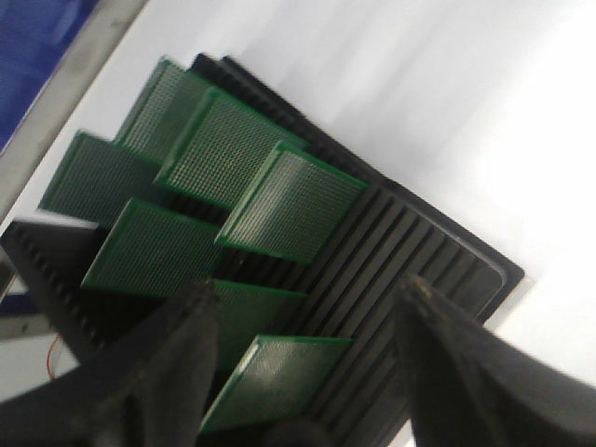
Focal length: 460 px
Compare the depth of the spot at (147, 375) and the spot at (121, 35). Which is farther? -> The spot at (121, 35).
Tell me if the spot at (562, 356) is beyond 39 cm from the camera. -> Nope.
At what distance from the camera does the spot at (328, 105) appear? -> 32.3 cm.
How far into the scene is the spot at (491, 204), counting from the camera? -> 27.7 cm.
how far apart the spot at (160, 141) and the spot at (121, 35) -> 17.6 cm.
